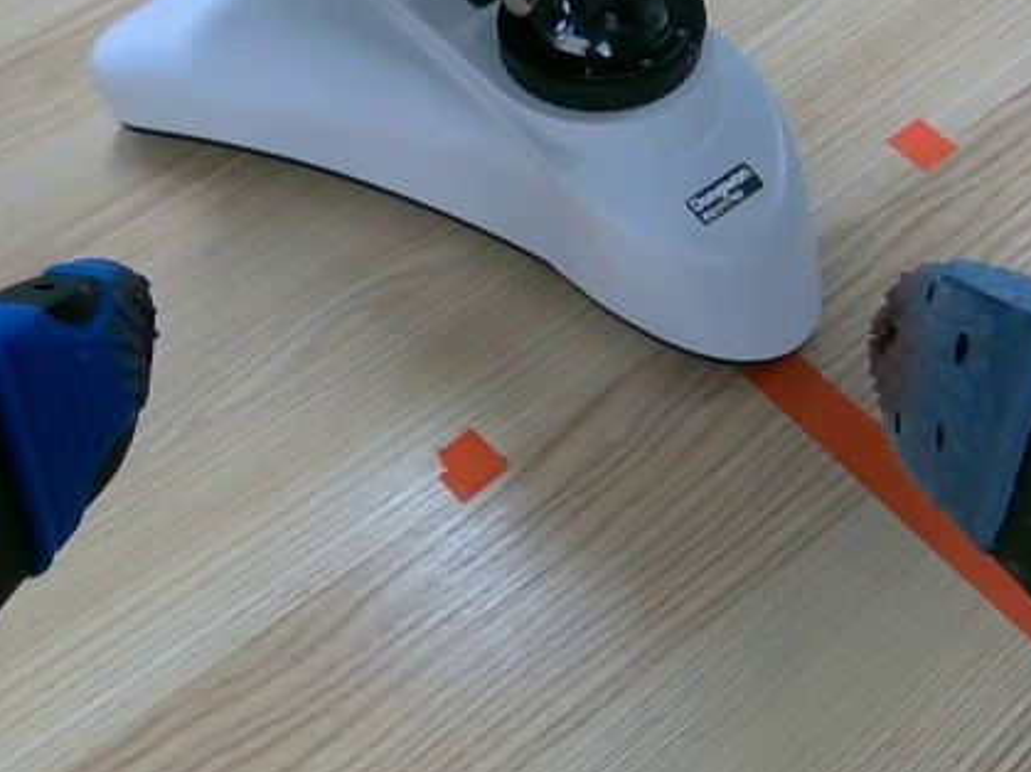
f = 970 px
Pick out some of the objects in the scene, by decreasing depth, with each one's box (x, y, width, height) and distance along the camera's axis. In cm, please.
- orange tape piece: [888, 120, 69, 52], 36.7 cm
- orange tape piece: [438, 430, 71, 74], 31.3 cm

